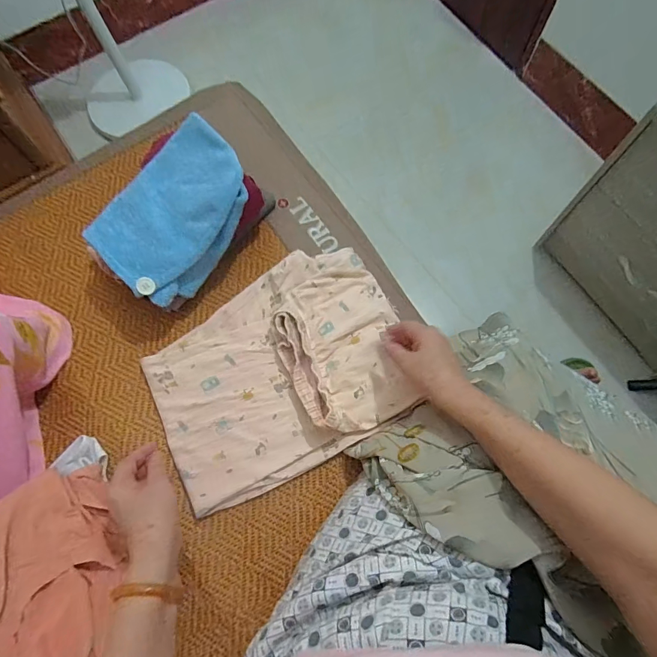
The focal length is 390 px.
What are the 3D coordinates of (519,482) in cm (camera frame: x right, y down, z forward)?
(18.1, 14.6, 36.1)

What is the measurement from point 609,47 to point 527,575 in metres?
1.402

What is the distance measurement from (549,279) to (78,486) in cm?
120.1

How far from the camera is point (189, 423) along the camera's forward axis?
1.710 ft

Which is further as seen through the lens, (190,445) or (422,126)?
(422,126)

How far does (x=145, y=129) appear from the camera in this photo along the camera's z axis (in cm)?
68.5

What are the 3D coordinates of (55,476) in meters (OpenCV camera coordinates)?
(-0.319, 0.175, 0.464)

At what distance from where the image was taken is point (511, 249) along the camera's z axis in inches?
46.43

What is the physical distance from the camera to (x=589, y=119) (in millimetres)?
1262

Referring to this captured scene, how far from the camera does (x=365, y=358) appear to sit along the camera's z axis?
0.532m

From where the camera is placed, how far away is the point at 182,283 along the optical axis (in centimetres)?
53.1

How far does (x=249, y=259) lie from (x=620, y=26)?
1.237m

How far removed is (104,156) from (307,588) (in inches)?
27.66

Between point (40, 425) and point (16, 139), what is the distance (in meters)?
0.881

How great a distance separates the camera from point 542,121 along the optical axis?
127.0cm

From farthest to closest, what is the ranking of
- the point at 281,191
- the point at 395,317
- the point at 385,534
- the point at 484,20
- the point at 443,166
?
the point at 484,20 → the point at 443,166 → the point at 281,191 → the point at 395,317 → the point at 385,534

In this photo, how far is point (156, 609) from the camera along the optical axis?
340mm

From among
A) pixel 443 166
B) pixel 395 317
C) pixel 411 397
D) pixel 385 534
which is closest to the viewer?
pixel 385 534

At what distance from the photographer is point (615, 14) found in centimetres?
105.1

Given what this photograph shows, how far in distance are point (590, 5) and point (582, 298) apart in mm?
821

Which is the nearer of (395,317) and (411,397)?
(411,397)

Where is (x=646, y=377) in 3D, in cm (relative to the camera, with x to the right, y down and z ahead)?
(92.2, 14.3, 110.7)

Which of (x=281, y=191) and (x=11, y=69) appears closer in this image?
(x=281, y=191)
